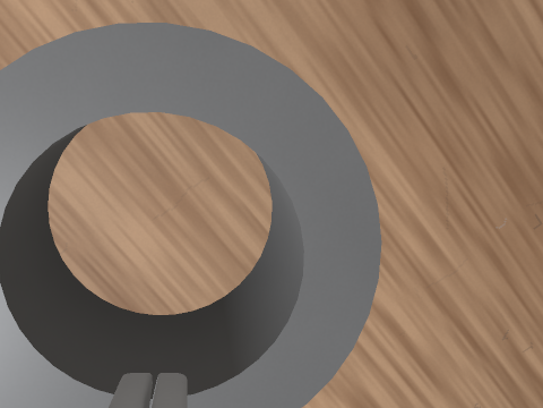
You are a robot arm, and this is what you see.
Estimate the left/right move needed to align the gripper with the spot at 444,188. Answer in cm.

For the spot at 444,188: 9 cm to the right.

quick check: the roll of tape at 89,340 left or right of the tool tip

Left, as far as I can tell.

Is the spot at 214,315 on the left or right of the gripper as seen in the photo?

I'd say right.

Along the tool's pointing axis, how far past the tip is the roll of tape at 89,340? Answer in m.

Around 0.05 m forward.

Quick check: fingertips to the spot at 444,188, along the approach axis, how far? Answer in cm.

8 cm from the fingertips.

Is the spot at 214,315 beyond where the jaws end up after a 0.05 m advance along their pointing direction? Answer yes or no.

yes

